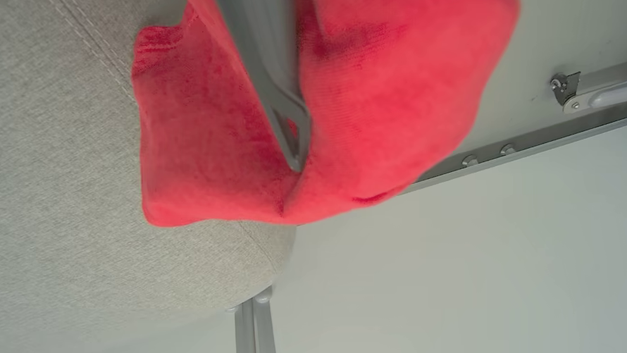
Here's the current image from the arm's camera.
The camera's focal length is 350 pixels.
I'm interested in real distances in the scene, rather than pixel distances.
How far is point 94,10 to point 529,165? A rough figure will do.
Roughly 84 cm.
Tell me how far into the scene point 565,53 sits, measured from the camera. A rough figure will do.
68 cm from the camera.
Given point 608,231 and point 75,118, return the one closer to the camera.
Pretty sure it's point 75,118.
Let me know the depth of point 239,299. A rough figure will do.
Roughly 44 cm.
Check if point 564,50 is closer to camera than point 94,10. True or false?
False.
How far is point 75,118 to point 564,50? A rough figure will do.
The distance is about 82 cm.
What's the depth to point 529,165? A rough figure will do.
The depth is 76 cm.
